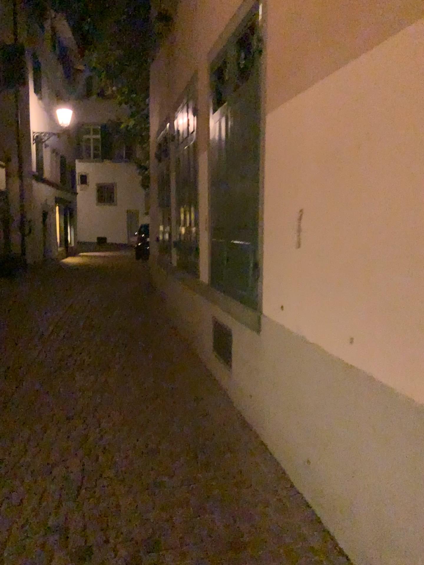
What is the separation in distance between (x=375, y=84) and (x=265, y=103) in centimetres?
133

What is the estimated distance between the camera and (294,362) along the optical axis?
2703 millimetres

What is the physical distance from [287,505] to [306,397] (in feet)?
1.86

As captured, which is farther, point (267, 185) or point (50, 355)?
point (50, 355)

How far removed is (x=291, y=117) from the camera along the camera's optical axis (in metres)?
2.63

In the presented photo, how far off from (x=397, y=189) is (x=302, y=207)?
2.77 ft

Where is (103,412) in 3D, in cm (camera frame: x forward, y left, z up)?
(366, 83, -106)

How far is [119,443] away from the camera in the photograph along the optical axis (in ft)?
10.4

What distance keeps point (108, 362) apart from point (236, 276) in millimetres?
1706

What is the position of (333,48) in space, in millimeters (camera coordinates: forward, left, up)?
(2166, -564, 1050)

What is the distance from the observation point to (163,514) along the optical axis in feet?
8.00

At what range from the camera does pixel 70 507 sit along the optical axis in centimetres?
249

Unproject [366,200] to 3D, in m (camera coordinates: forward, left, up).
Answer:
(1.90, -0.63, 0.31)

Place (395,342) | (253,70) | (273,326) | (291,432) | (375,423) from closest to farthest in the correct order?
(395,342)
(375,423)
(291,432)
(273,326)
(253,70)

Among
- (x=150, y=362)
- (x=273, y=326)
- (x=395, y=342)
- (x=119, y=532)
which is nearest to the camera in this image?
(x=395, y=342)

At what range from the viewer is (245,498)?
2.54 meters

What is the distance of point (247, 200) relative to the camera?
3.54 m

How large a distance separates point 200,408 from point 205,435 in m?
0.44

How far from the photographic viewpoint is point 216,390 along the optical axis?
408 cm

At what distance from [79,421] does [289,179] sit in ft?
7.66

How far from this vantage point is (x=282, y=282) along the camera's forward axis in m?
2.88

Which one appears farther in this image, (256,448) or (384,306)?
(256,448)

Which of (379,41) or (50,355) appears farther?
(50,355)
